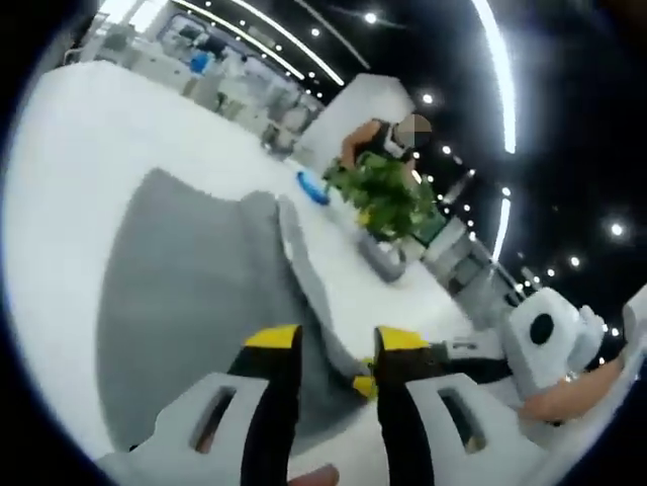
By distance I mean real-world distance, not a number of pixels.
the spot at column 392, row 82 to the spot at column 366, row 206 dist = 114.2 inches
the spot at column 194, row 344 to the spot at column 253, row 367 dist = 4.3 inches
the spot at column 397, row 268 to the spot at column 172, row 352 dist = 21.8 inches
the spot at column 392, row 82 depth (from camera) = 94.5 inches
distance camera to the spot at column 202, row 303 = 6.8 inches
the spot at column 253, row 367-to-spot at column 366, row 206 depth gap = 21.0 inches
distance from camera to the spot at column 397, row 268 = 22.7 inches
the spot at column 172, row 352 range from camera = 4.4 inches
